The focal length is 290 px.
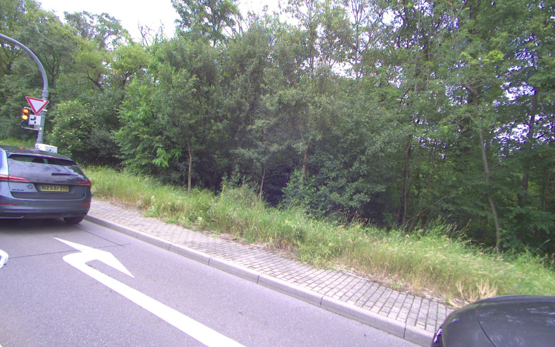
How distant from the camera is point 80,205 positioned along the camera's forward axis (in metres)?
5.48

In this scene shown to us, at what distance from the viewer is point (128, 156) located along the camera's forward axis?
1678 centimetres

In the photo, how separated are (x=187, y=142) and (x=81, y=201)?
340 inches

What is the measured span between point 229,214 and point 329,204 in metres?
4.39

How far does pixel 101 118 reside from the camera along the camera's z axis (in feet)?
71.5

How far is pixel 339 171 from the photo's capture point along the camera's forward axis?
10.2m

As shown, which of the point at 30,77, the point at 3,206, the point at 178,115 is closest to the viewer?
the point at 3,206

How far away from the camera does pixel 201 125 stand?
582 inches

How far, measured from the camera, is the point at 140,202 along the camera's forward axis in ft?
27.4

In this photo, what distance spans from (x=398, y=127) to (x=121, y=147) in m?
16.8

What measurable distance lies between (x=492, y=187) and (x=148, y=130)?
49.3 feet

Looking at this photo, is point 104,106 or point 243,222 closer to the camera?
point 243,222

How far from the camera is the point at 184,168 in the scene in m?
14.3

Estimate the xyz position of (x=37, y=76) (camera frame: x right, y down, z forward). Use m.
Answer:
(-15.96, -6.17, 19.45)

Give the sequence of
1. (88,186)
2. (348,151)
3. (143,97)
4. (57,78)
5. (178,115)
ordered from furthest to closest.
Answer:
(57,78) > (143,97) > (178,115) > (348,151) > (88,186)

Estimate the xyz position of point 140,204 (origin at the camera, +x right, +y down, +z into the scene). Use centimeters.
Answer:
(-393, 86, 826)

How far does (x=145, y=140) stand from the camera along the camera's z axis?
15.6 meters

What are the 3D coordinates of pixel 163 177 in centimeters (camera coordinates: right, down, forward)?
(-563, 17, 1422)

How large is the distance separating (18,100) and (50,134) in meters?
6.32

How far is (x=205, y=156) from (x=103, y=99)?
870cm

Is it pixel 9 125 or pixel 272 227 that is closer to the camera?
pixel 272 227

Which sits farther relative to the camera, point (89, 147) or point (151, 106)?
point (89, 147)

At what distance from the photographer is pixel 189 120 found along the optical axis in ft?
40.9
